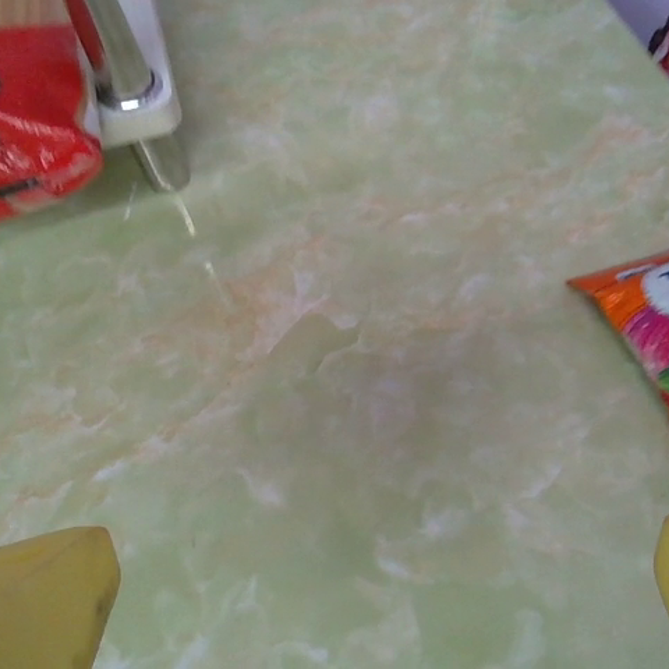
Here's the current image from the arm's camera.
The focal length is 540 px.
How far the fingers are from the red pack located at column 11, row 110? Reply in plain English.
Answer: The gap from the gripper tips to the red pack located at column 11, row 110 is around 8.6 inches.
